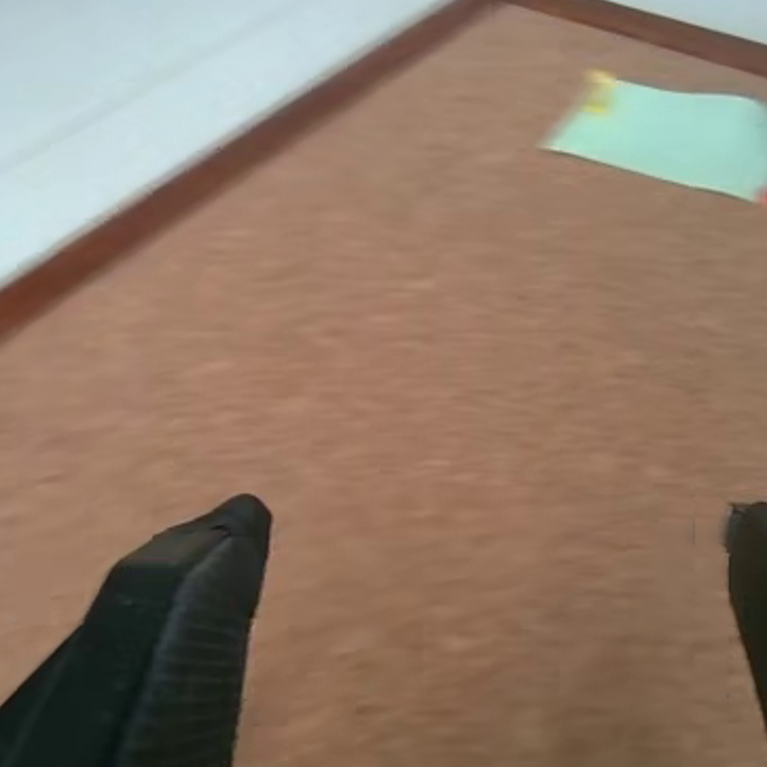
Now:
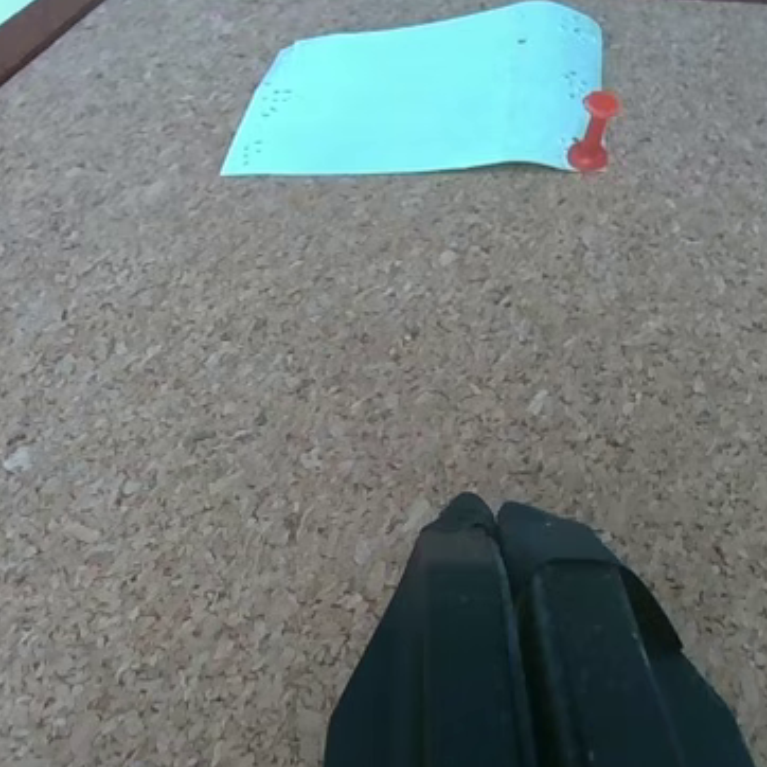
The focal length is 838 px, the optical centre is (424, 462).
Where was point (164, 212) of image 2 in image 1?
[505, 171]
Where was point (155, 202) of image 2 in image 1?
[501, 164]
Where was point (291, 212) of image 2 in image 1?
[585, 190]
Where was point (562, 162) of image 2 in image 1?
[757, 197]
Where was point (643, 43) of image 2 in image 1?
out of view
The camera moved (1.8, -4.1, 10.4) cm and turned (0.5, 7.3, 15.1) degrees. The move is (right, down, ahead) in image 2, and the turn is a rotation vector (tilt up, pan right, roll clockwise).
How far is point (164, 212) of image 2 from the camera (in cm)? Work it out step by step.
Same point in image 1: (505, 171)
Lens distortion: small
With the camera's turn undone = (505, 171) rotated by (-0.5, -7.3, -15.1) degrees = (322, 182)
Parallax in x = 322 − 164 = 158 px
Pixels from centre = 322 − 424 = -102 px
Depth = (focal length × move right − pixels from centre × move ahead) ÷ parallax = (838 × 1.8 − (-102) × 10.4) ÷ 158 = (1508.4 − (-1060.8)) ÷ 158 = 2569.2 ÷ 158 = 16.3 cm
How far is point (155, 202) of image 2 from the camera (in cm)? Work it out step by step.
Same point in image 1: (501, 164)
Lens distortion: small
With the camera's turn undone = (501, 164) rotated by (-0.5, -7.3, -15.1) degrees = (316, 176)
Parallax in x = 316 − 155 = 161 px
Pixels from centre = 316 − 424 = -108 px
Depth = (focal length × move right − pixels from centre × move ahead) ÷ parallax = (838 × 1.8 − (-108) × 10.4) ÷ 161 = (1508.4 − (-1123.2)) ÷ 161 = 2631.6 ÷ 161 = 16.3 cm
